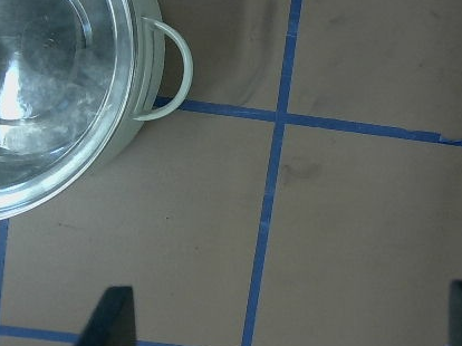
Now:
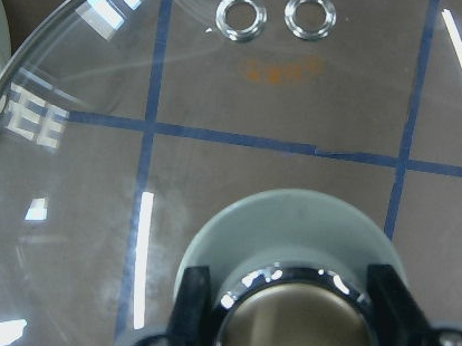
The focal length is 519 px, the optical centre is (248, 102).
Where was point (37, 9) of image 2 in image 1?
[178, 8]
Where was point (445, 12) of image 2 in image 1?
out of view
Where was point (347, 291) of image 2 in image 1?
out of view
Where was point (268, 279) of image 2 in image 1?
out of view
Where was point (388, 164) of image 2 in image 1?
out of view
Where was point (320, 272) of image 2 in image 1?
out of view
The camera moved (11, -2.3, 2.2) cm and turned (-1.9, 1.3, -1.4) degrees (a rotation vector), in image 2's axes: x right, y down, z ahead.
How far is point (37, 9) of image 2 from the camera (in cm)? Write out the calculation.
In image 1: (178, 8)
Lens distortion: small
With the camera's turn undone = (178, 8) rotated by (1.9, -1.3, 1.4) degrees = (168, -12)
Parallax in x = 168 − 37 = 131 px
Pixels from centre = 168 − 248 = -80 px
Depth = (focal length × move right − pixels from centre × move ahead) ÷ parallax = (519 × 11 − (-80) × 2.2) ÷ 131 = (5709 − (-176)) ÷ 131 = 5885 ÷ 131 = 44.9 cm
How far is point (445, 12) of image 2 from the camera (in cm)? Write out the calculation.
In image 1: out of view, so can't triangulate
Depth ≈ 20.5 cm
